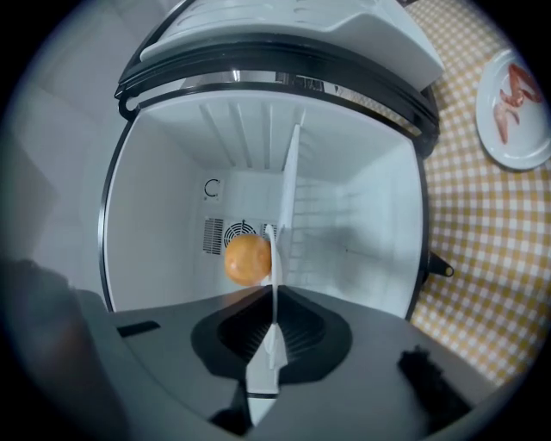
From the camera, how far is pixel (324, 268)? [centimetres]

30.9 cm

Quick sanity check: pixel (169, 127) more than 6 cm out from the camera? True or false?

True

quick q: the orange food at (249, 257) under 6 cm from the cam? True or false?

False

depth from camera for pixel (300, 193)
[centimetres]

32.2 cm

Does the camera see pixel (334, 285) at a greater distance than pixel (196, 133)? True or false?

True

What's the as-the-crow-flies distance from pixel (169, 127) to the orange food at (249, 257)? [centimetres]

23.2 cm

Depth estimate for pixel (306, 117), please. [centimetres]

13.7 cm

